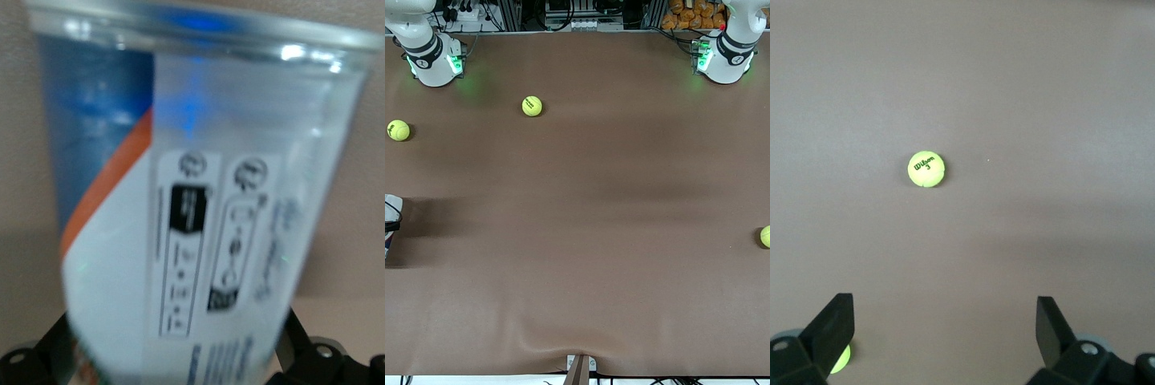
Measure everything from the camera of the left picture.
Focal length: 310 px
The can at x=208, y=201 is at a depth of 8.4 centimeters.
The camera sees pixel x=197, y=176 at a depth of 8.2 centimeters.
Going straight from pixel x=179, y=348 to the can at x=208, y=201 covers 5.0 centimeters.
